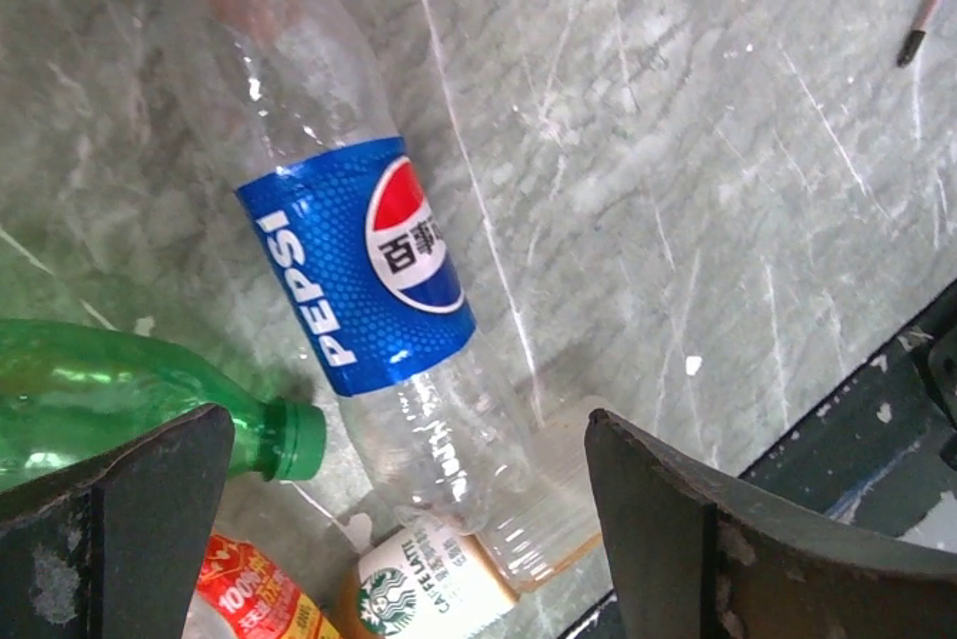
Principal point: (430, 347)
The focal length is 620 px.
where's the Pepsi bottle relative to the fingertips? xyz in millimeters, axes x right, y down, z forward [-41, -98, 34]
